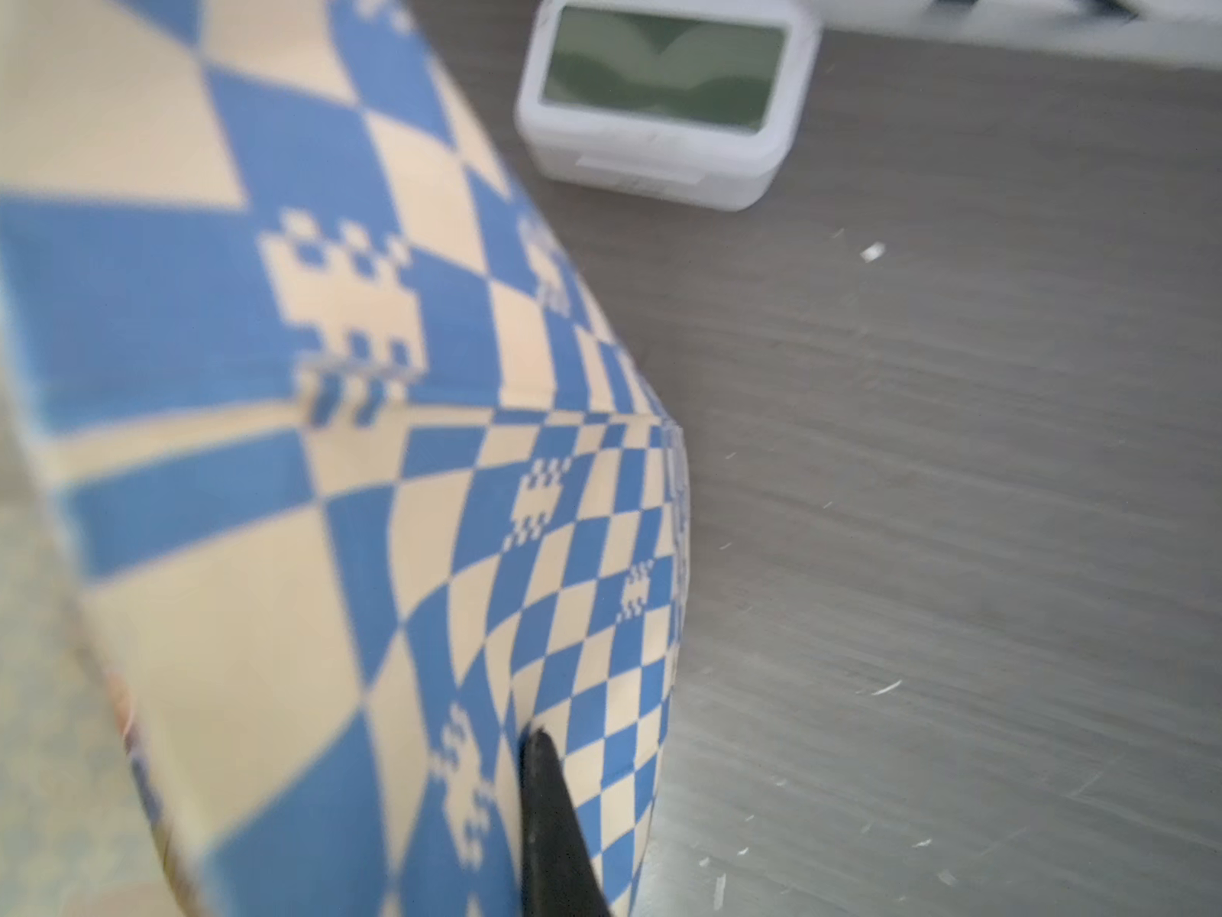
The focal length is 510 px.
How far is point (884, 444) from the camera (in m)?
0.27
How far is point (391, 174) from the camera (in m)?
0.05
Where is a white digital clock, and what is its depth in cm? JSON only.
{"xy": [660, 100], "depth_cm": 25.0}
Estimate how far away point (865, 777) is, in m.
0.26
